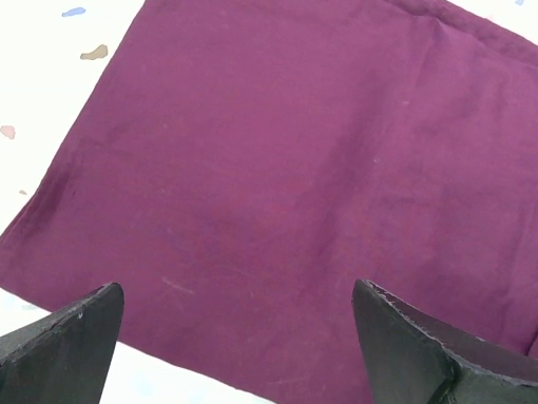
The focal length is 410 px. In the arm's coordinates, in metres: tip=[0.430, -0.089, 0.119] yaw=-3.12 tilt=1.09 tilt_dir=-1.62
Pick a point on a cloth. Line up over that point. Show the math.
Cloth: pixel (294, 131)
Spot straight below the gripper: (221, 302)
Gap right in the image ~ 0.047 m
Gap up in the image ~ 0.113 m
Image right, in the arm's axes = (cos(yaw), sin(yaw)) = (cos(-3.12), sin(-3.12)) = (-1.000, -0.022)
Image up, in the arm's axes = (-sin(yaw), cos(yaw)) = (0.022, -1.000)
Move = gap right * image right + gap up * image up = 0.047 * (-1.000, -0.022) + 0.113 * (0.022, -1.000) = (-0.045, -0.114) m
New position = tip + move = (0.430, -0.089) + (-0.045, -0.114) = (0.385, -0.203) m
Distance to move = sqrt((-0.045)**2 + (-0.114)**2) = 0.123 m
Lined up already (within 0.02 m)? 0.123 >= 0.02, so no
